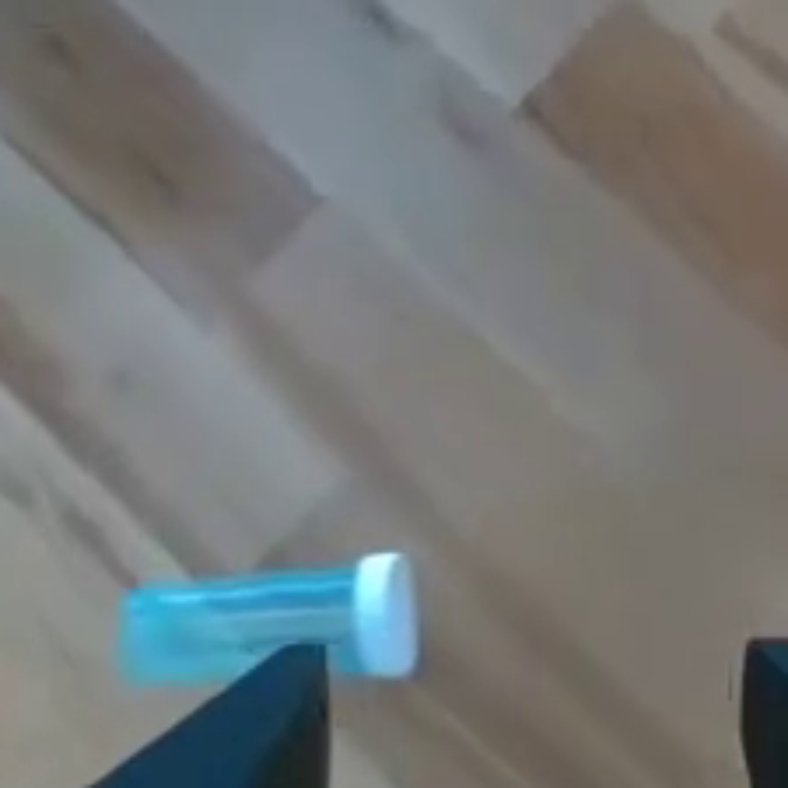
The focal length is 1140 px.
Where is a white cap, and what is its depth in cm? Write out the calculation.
Position in the image: (379, 576)
Endpoints: (386, 555), (386, 677)
Size in the image = 677 - 555 = 122 px
Real size ≈ 2.6 cm
Depth = focal length · real size / size in the image = 1140 · 2.6 / 122 = 24.3 cm
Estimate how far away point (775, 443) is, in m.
0.251
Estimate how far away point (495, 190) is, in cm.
26.5
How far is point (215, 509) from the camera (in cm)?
26.8
